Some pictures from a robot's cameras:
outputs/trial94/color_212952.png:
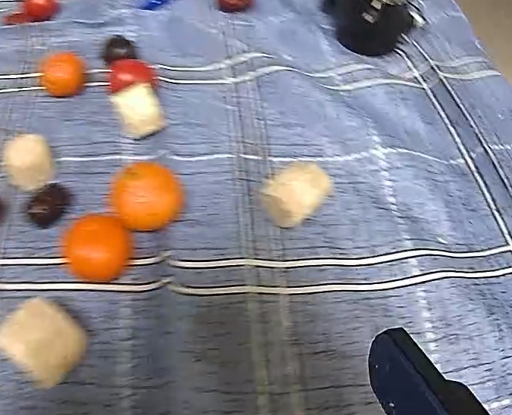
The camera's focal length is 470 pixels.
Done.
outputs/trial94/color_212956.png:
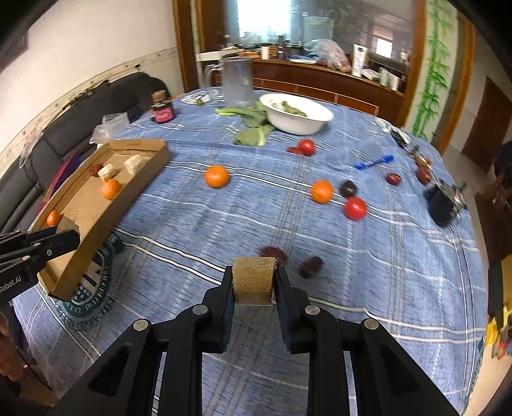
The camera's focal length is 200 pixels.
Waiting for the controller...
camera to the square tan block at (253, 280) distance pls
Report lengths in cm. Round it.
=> 10 cm.
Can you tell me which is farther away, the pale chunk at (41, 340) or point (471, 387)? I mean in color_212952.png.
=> Point (471, 387).
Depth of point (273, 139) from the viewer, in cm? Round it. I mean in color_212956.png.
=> 35 cm.
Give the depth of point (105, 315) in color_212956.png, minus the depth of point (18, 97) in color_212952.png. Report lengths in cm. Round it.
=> -13 cm.
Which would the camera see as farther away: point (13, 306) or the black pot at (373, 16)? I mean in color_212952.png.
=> The black pot at (373, 16).
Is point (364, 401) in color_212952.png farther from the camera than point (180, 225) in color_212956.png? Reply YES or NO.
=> NO.
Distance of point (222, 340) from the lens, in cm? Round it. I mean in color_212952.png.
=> 21 cm.
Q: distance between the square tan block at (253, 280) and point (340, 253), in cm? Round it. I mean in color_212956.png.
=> 14 cm.
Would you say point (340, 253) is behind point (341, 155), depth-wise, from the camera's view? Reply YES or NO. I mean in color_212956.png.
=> NO.
